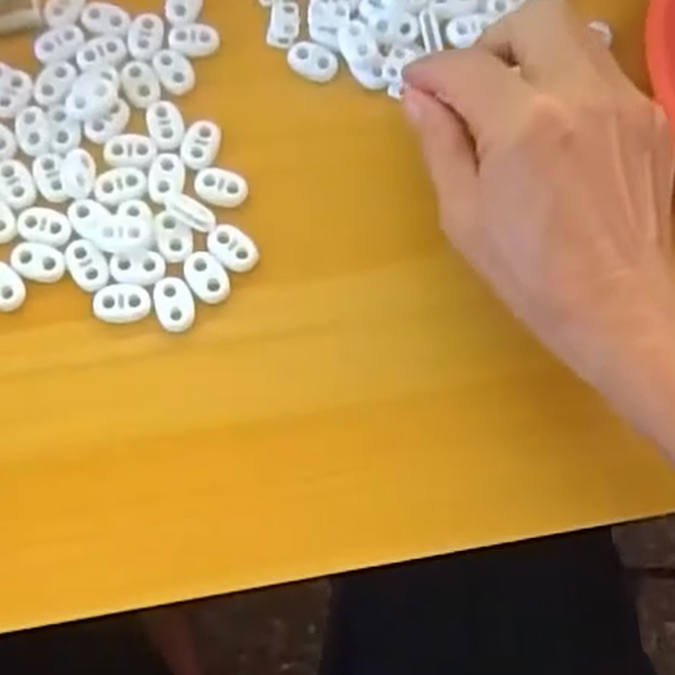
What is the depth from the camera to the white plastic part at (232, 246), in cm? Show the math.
Edge pixels: (213, 229), (253, 268)
Real size across the line of sight ≈ 2.3 cm
Apparent size = √((253 − 213)² + (268 − 229)²) = 56 px
Focal length ≈ 910 px
Distance = focal length × real size ÷ apparent size = 910 × 2.3 ÷ 56 = 37.4 cm
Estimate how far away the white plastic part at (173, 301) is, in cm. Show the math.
Edge pixels: (174, 277), (174, 333)
Real size across the line of sight ≈ 2.3 cm
Apparent size = 333 − 277 = 56 px
Distance = focal length × real size ÷ apparent size = 910 × 2.3 ÷ 56 = 37.4 cm
